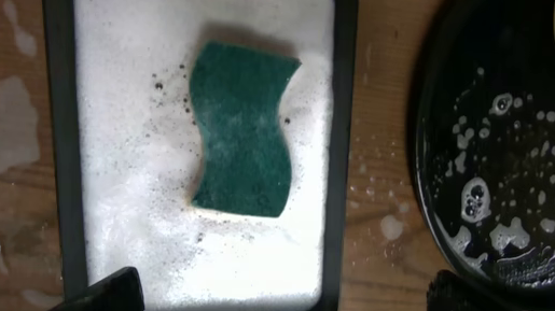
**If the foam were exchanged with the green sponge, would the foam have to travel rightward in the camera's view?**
yes

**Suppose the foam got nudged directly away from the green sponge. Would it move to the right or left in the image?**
left

